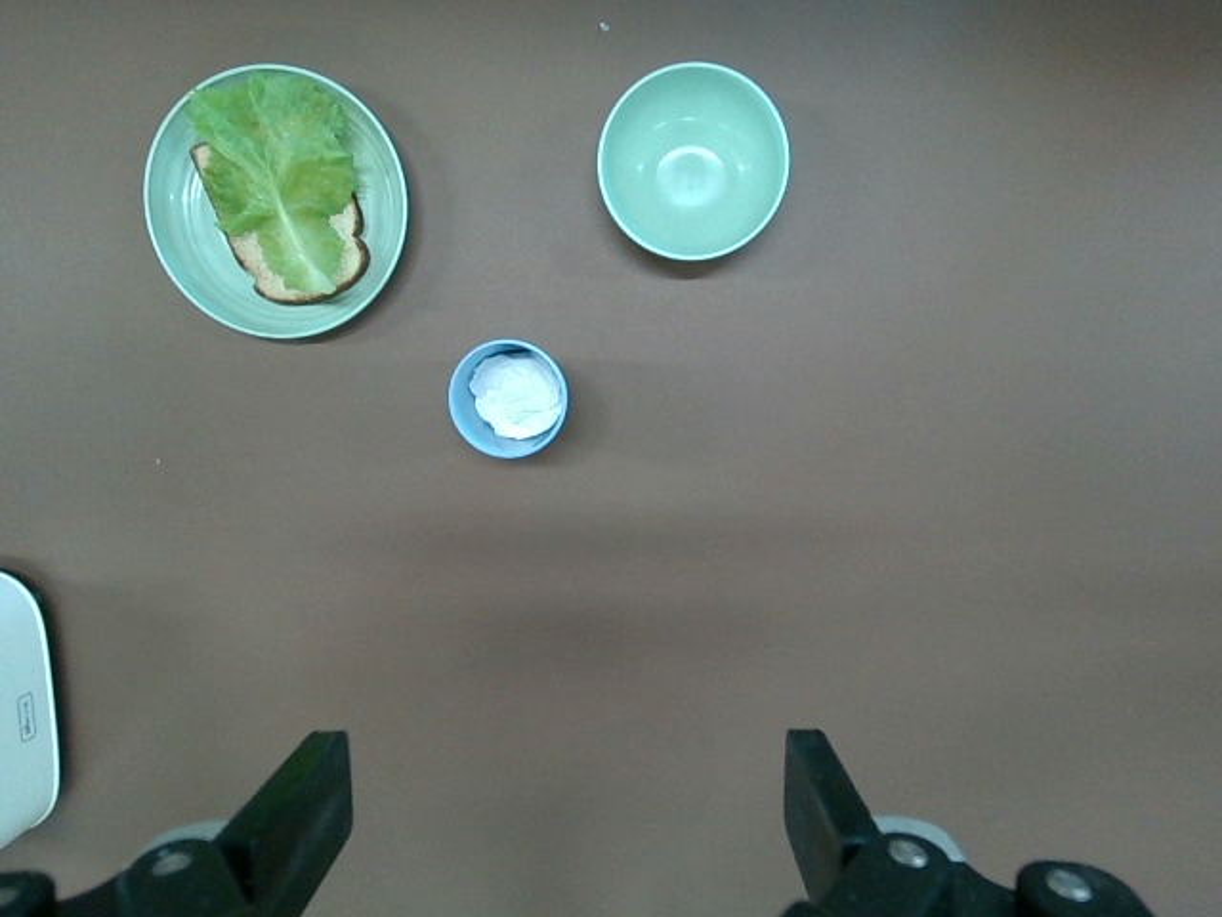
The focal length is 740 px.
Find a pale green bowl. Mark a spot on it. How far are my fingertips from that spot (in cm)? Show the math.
Where the fingertips would meet: at (570, 746), depth ≈ 16.4 cm
Pale green bowl: at (692, 157), depth ≈ 55.7 cm
Forward = object depth − fingertip depth = 55.7 − 16.4 = 39.3 cm
Right of the fingertips ≈ 6.7 cm
Down from the fingertips ≈ -29.6 cm
Total distance = √(forward² + right² + down²) = √(39.3² + 6.7² + (-29.6)²) = 49.7 cm
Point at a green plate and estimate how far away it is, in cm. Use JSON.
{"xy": [168, 230], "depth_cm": 56.2}
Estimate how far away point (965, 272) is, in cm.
57.8
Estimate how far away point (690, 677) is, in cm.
62.4
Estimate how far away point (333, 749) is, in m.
0.142
